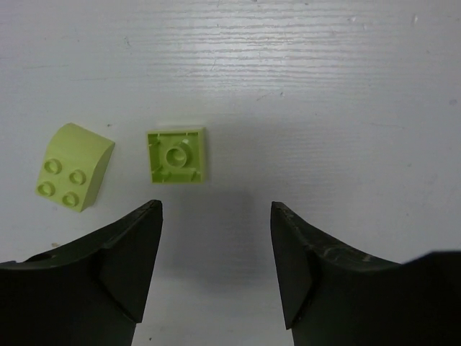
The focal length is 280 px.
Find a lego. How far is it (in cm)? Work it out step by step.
Position in the image: (77, 155)
Opposite edges: (60, 204), (86, 130)
Apparent size = sqrt((86 - 60)^2 + (204 - 130)^2) = 78 px
True size ≈ 4.9 cm
Depth = focal length * true size / apparent size = 280 * 4.9 / 78 = 17.6 cm
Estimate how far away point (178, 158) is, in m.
0.168
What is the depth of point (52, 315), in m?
0.061
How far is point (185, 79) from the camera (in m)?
0.173
